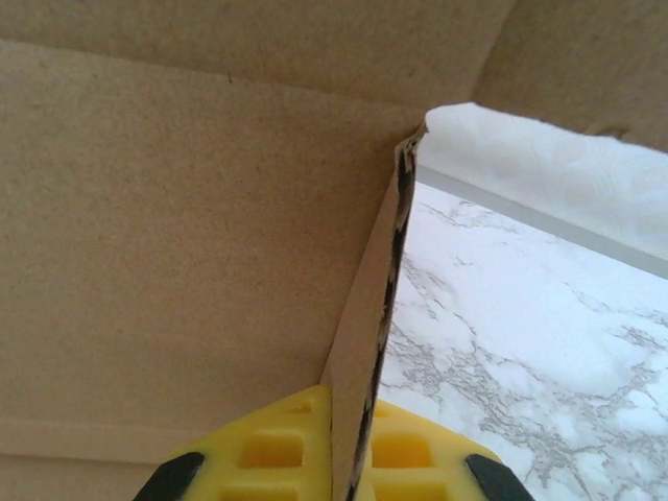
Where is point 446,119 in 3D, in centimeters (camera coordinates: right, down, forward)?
(9.2, -11.0, 33.6)

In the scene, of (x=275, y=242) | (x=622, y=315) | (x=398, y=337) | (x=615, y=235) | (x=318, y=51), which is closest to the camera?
(x=318, y=51)

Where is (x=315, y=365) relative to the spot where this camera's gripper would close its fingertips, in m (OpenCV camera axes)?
(-0.005, -0.006, 0.016)

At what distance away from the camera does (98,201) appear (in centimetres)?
7.8

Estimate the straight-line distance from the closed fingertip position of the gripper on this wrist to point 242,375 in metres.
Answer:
0.034

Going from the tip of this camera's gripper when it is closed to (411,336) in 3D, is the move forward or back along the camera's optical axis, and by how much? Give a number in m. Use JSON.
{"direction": "forward", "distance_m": 0.171}

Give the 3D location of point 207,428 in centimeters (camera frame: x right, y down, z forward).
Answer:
(-4.3, 5.9, 13.8)

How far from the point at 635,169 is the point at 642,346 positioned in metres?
0.132

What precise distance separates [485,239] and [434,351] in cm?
10.9

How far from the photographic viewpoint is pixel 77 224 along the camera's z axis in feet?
0.268

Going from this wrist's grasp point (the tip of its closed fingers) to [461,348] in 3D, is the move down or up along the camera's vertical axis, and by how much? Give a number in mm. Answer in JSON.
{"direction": "down", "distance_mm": 25}

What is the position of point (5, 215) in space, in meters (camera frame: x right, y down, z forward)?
(-0.065, -0.008, 0.081)

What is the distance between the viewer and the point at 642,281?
1.059 feet

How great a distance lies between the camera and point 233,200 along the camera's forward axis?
76 mm

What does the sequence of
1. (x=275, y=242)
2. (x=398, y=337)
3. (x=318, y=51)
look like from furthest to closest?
1. (x=398, y=337)
2. (x=275, y=242)
3. (x=318, y=51)

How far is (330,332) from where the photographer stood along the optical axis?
100 millimetres

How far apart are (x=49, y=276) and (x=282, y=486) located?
72 mm

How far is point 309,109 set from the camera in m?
0.065

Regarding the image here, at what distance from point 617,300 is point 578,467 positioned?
0.136 m

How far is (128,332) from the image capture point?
0.104m

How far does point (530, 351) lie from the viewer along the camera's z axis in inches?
10.69

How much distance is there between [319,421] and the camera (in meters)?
0.075

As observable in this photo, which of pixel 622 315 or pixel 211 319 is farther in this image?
pixel 622 315

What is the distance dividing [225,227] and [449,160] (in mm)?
319

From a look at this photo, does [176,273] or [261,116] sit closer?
[261,116]

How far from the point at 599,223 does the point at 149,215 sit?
38.2 centimetres

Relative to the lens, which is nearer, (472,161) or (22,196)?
(22,196)
